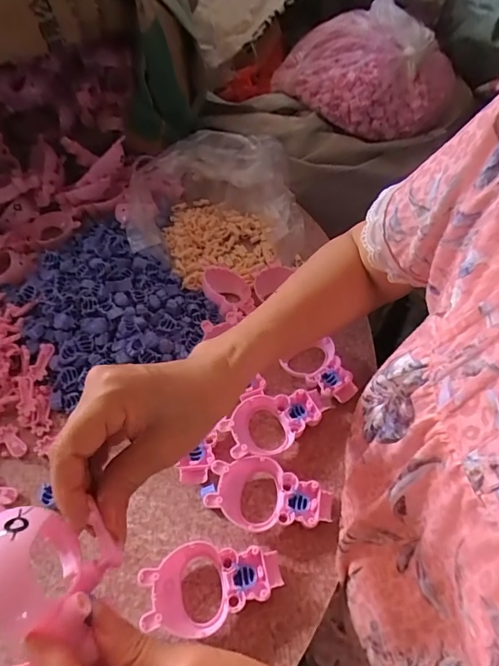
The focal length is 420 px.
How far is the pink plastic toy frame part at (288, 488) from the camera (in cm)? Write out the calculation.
Edges: (223, 466), (329, 521)
Actual size: about 10.3 cm
Size in the image = sqrt((329 - 223)^2 + (521 - 466)^2) = 119 px
Distance = focal length * actual size / size in the image = 420 * 10.3 / 119 = 36.4 cm
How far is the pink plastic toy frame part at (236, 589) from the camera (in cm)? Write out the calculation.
Edges: (138, 583), (284, 583)
Actual size: about 11.1 cm
Size in the image = 284 - 138 = 146 px
Distance = focal length * actual size / size in the image = 420 * 11.1 / 146 = 31.9 cm
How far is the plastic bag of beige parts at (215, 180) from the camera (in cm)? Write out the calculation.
Edges: (124, 212), (301, 213)
Actual size: about 23.6 cm
Size in the image = sqrt((301 - 124)^2 + (213 - 212)^2) = 177 px
Distance = focal length * actual size / size in the image = 420 * 23.6 / 177 = 56.0 cm
